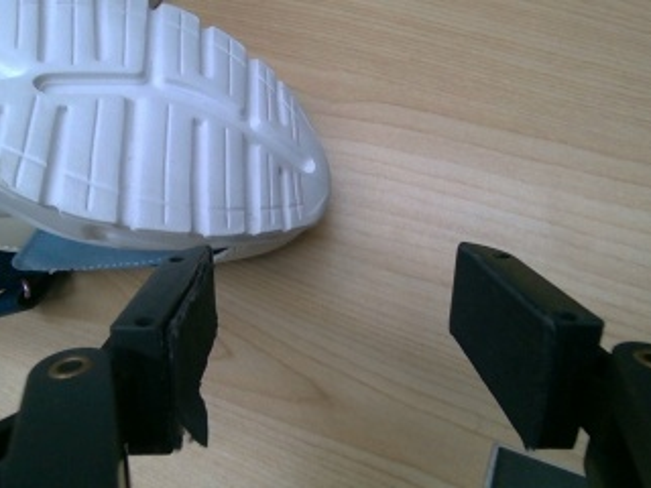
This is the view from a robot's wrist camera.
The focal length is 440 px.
depth to the white sole at (102, 123): 5 in
distance from camera to point (574, 387): 3 in
point (344, 55) depth from viewpoint: 8 in
more remote of point (180, 149) and point (570, 279): Point (570, 279)
camera range to point (503, 151): 8 in
point (259, 153) camera depth: 6 in
point (180, 149) ↔ the white sole at (102, 123) distance: 1 in
sensor-to-point (456, 204) distance: 7 in
